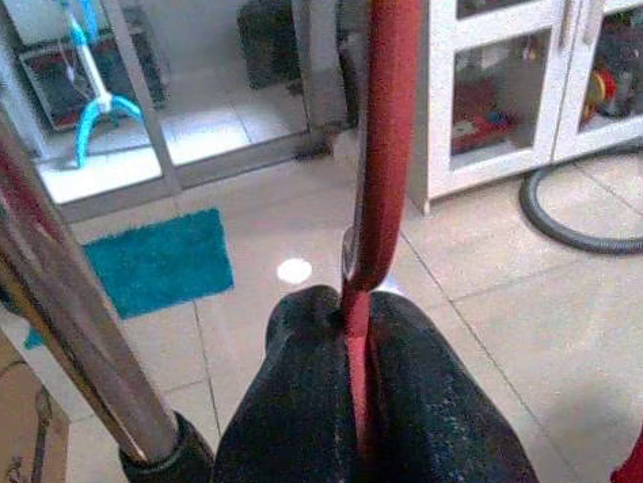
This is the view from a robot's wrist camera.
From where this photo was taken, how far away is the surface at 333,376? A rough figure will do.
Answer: 7 centimeters
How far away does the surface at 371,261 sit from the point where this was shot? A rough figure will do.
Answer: 7 centimeters
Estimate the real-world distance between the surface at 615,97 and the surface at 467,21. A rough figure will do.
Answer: 51 centimeters
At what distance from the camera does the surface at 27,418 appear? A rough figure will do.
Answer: 87 centimeters
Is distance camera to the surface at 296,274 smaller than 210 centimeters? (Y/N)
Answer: Y
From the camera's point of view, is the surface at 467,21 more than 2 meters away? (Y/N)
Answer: N
